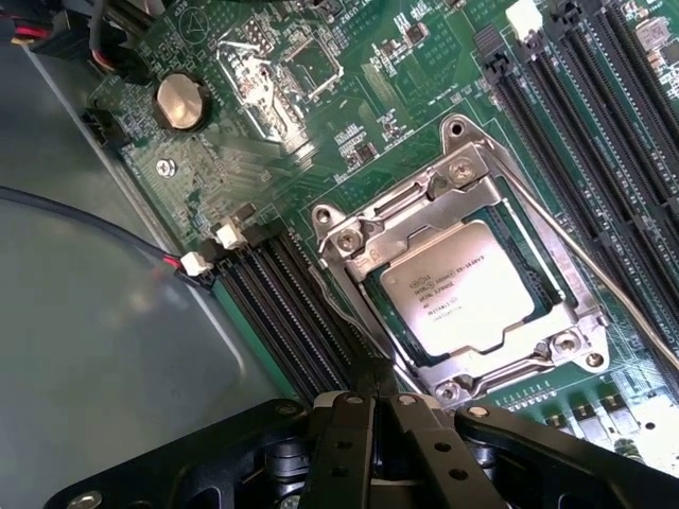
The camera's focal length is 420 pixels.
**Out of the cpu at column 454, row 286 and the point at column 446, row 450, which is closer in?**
point at column 446, row 450

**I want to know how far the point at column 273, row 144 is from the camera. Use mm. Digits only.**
158

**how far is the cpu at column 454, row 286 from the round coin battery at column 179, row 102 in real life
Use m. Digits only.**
0.12

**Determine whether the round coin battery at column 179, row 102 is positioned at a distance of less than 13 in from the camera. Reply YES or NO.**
YES

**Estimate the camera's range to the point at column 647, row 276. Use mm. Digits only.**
132

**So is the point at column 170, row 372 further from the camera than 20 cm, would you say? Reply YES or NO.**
NO

